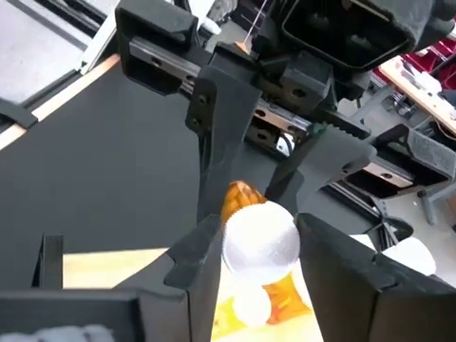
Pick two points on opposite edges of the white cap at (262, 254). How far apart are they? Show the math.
Real size ≈ 2.7 cm
Endpoints: (252, 205), (268, 283)
Size in pixels = √((268 - 252)² + (283 - 205)²) = 80 px
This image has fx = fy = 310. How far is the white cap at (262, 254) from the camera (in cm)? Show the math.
Distance = focal length × real size / size in pixels = 310 × 2.7 / 80 = 10.5 cm
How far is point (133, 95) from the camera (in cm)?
58.0
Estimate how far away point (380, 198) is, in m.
0.20
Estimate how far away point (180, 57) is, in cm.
15.8
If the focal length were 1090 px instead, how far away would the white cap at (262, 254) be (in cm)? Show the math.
Distance = focal length × real size / size in pixels = 1090 × 2.7 / 80 = 36.8 cm
